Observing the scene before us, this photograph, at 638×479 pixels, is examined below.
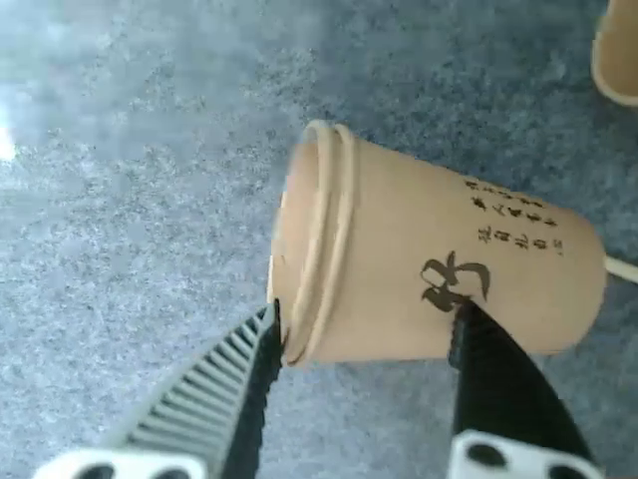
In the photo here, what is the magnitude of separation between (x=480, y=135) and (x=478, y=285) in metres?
0.063

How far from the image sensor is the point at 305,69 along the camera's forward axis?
0.151 m

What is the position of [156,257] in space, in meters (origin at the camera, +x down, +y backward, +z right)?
(0.007, -0.177, -0.063)

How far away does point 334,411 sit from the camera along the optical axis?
0.688 feet

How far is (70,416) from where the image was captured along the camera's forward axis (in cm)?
20.8

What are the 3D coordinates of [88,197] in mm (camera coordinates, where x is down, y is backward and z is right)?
(-16, -167, -84)

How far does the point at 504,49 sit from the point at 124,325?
17.8 centimetres

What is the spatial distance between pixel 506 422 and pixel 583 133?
123mm

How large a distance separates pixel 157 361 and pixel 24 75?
120 millimetres

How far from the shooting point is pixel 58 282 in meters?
0.180

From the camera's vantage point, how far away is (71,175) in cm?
16.4

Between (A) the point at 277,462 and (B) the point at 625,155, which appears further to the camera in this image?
(A) the point at 277,462

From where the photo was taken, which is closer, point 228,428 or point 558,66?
point 228,428

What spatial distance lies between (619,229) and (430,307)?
0.105 meters

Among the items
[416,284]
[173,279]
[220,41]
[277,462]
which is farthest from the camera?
[277,462]

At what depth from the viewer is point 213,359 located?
0.336 feet

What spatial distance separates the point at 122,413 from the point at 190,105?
0.144 metres

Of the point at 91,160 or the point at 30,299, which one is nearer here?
the point at 91,160

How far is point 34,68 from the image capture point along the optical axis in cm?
15.0

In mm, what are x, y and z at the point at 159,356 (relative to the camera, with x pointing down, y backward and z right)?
(51, -195, -68)

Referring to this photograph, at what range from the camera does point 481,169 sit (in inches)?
6.50

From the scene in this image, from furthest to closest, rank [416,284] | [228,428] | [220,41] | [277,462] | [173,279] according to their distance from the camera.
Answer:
[277,462]
[173,279]
[220,41]
[416,284]
[228,428]

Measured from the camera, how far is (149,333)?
19.0 centimetres
